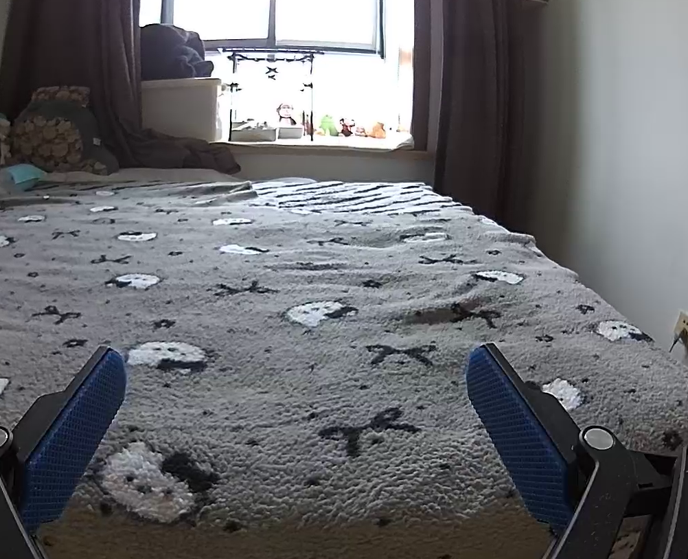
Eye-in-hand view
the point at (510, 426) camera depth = 9.8 cm
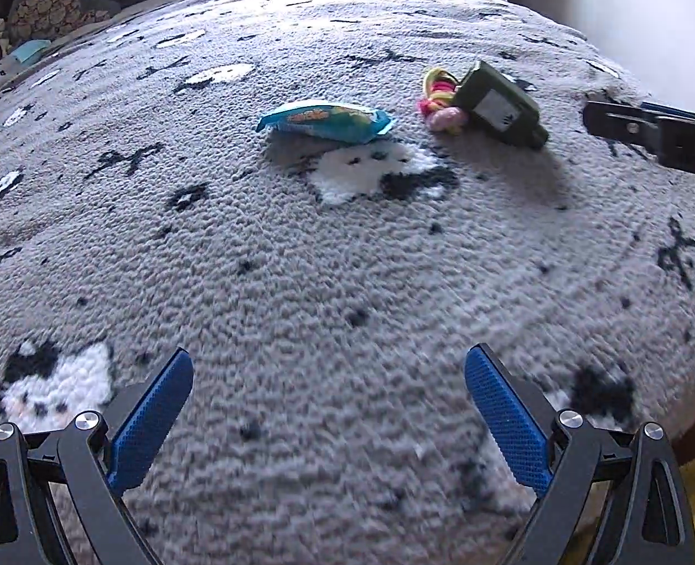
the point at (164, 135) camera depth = 24.9 cm
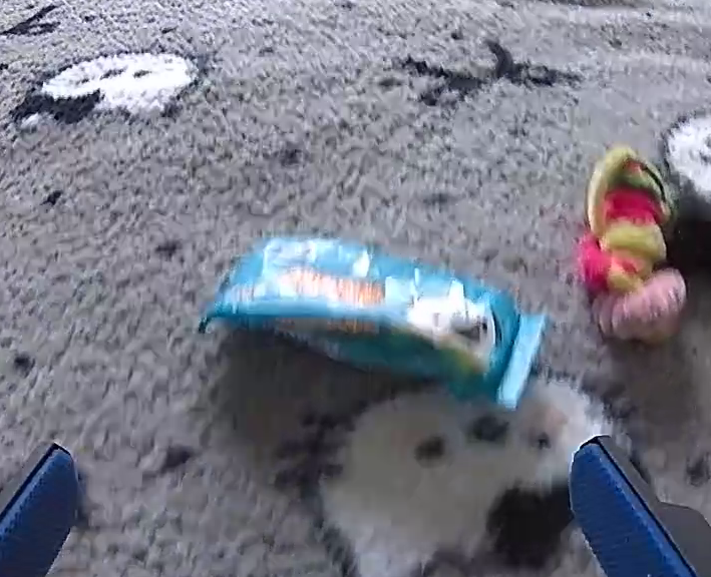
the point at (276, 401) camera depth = 17.6 cm
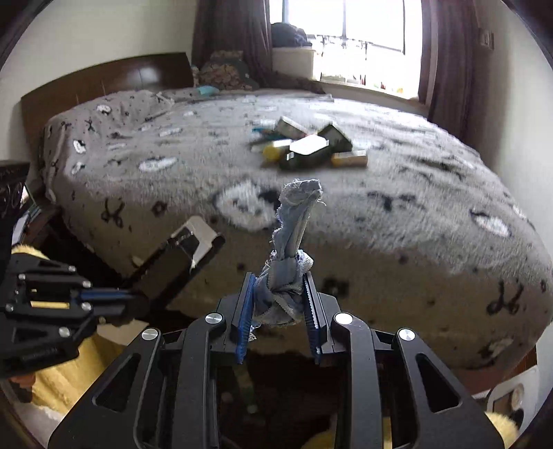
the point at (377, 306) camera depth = 18.8 cm
